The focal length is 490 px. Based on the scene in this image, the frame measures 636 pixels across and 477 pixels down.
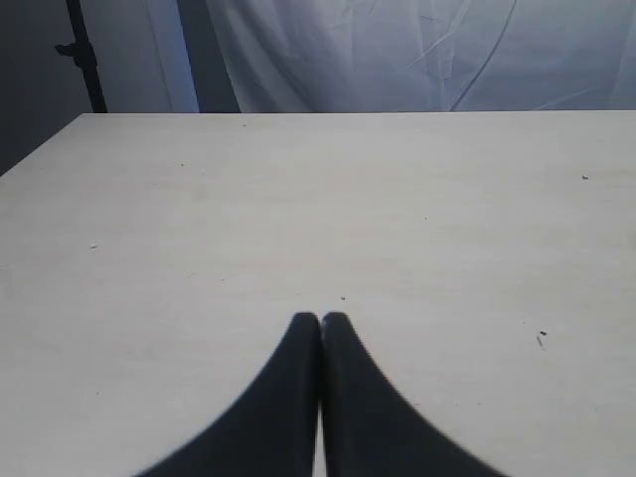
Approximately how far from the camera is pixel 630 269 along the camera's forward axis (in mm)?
380

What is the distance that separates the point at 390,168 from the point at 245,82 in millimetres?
510

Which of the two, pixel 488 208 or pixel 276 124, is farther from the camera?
pixel 276 124

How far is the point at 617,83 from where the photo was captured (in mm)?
745

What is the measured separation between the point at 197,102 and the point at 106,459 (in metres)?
0.838

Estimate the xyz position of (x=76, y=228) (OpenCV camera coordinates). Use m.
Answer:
(-0.227, 0.011, 0.466)

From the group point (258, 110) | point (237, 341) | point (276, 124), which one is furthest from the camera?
point (258, 110)

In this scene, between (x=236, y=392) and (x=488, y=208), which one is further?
(x=488, y=208)

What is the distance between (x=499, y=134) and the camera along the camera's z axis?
23.15 inches

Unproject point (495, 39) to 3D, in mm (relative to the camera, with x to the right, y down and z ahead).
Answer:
(264, -261, 728)

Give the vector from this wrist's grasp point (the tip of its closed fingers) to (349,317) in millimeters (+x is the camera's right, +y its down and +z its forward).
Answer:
(22, 41, 232)

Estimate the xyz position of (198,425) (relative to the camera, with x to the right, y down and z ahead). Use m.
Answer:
(-0.069, 0.123, 0.288)

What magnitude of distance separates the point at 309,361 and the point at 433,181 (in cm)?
43.7

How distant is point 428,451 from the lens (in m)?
0.064

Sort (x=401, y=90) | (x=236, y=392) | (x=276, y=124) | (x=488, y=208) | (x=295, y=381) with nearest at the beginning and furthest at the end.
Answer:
1. (x=295, y=381)
2. (x=236, y=392)
3. (x=488, y=208)
4. (x=276, y=124)
5. (x=401, y=90)

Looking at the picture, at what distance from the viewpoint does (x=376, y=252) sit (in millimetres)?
413

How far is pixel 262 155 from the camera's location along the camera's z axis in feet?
1.888

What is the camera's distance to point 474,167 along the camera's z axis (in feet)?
1.722

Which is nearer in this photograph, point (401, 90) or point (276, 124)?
point (276, 124)

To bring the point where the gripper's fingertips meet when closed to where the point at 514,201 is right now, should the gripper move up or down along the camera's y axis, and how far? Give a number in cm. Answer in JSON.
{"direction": "up", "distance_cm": 4.6}

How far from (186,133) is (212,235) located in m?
0.240

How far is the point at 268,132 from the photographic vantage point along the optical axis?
62.8 cm

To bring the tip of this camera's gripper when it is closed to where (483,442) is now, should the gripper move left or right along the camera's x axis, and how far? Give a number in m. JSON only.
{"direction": "right", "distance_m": 0.090}

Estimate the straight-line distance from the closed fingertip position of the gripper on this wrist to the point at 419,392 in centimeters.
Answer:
20.4

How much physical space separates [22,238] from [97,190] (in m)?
0.092

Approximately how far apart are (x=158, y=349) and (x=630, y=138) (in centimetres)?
54.6

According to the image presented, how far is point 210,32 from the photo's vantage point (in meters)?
0.915
